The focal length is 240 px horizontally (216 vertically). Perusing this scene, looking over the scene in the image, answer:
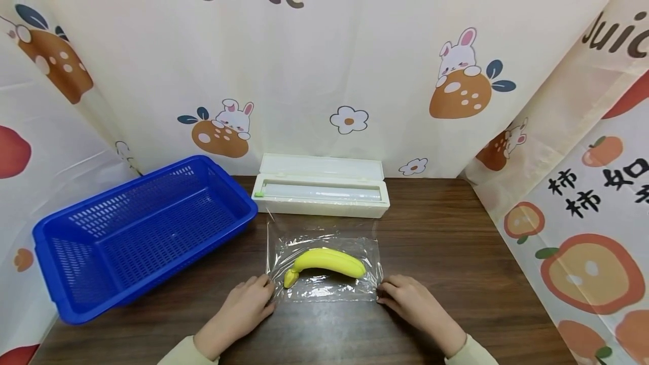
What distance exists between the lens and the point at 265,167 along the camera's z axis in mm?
628

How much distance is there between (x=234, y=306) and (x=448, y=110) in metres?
0.621

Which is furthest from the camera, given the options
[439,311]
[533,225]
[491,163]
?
[491,163]

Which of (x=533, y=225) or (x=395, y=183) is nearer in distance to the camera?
(x=533, y=225)

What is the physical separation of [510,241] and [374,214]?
363 mm

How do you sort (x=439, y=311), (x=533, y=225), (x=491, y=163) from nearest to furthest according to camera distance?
(x=439, y=311) → (x=533, y=225) → (x=491, y=163)

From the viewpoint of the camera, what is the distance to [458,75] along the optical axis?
49.1 cm

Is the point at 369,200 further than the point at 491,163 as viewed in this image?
No

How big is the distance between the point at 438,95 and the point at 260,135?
0.426 m

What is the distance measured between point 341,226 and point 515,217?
0.439 meters

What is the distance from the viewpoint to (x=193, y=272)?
51.2cm

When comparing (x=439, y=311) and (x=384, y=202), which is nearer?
(x=439, y=311)

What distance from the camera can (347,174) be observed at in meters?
0.639

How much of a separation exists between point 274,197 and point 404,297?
362 mm

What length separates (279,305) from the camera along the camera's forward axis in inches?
19.07

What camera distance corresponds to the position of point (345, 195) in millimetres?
603

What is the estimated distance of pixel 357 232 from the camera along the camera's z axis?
0.603m

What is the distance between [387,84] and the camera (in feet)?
1.521

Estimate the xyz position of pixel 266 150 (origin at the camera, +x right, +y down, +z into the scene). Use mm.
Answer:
(-159, -99, 649)

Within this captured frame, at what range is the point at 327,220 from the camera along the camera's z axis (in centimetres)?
60.2

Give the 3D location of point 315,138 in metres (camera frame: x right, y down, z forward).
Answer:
(-0.022, -0.127, 0.604)

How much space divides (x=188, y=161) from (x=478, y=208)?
2.707 feet

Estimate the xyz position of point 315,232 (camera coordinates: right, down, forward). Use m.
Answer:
(-0.023, 0.138, 0.595)
